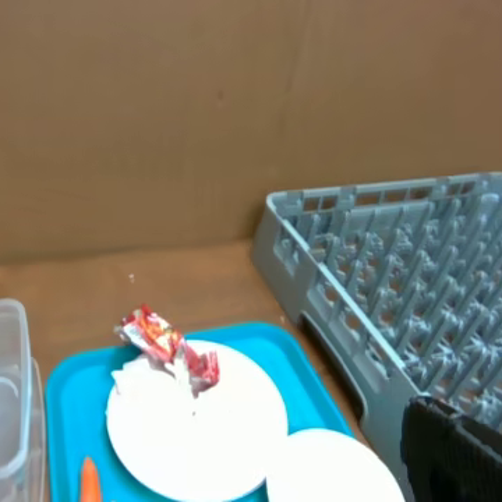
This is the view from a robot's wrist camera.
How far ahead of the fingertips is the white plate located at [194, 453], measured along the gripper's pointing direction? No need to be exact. 0.24 meters
